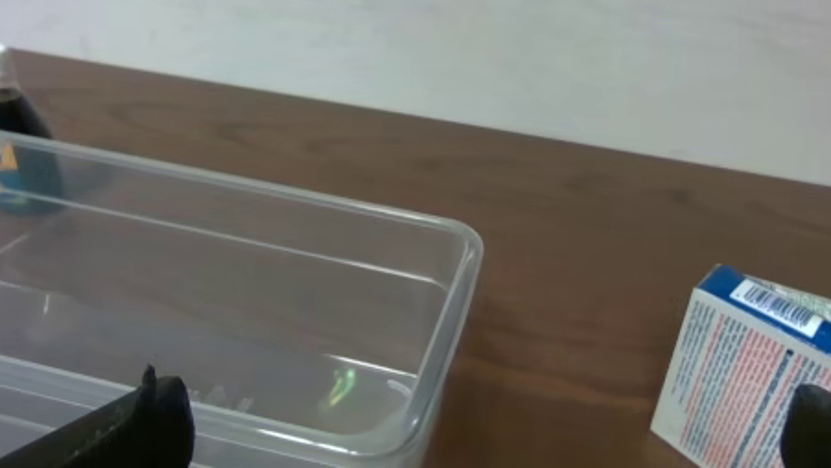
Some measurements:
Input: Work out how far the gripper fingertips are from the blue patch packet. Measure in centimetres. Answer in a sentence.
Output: The distance from the fingertips to the blue patch packet is 18.6 cm.
